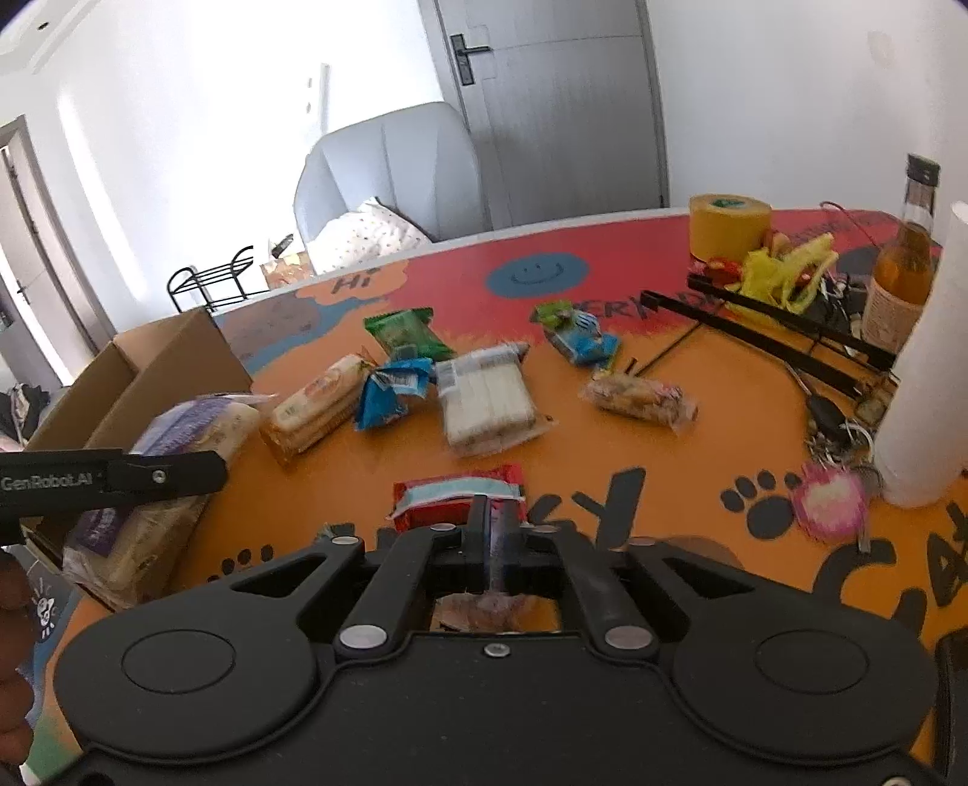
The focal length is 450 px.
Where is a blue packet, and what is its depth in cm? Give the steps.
Position in the image: (398, 380)
Edges: (357, 409), (431, 372)
Span in the image = √((431 − 357)² + (409 − 372)²) = 83 px
Actual span ≈ 5.3 cm
Depth = focal length × actual span ÷ span in the image = 450 × 5.3 ÷ 83 = 28.7 cm
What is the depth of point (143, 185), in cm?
167.8
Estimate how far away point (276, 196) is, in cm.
178.5
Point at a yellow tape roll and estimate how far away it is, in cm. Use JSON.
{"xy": [727, 225], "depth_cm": 32.9}
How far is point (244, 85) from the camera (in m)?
1.417
